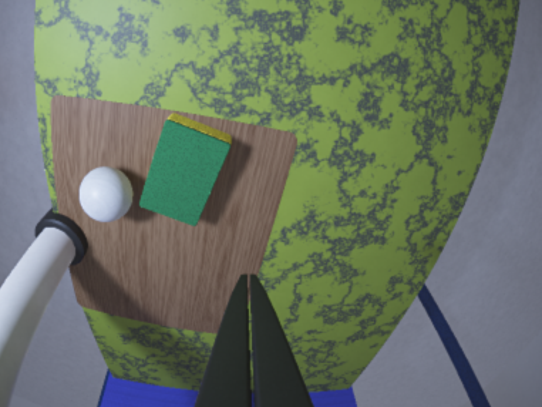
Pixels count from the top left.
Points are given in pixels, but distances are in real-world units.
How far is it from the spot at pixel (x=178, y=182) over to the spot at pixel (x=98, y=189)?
Around 9.1 centimeters.
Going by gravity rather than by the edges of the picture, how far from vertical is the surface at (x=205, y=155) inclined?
Around 90 deg.
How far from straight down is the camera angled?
Around 32 deg.
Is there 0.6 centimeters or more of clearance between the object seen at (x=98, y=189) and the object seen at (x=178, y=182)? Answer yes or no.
Yes.
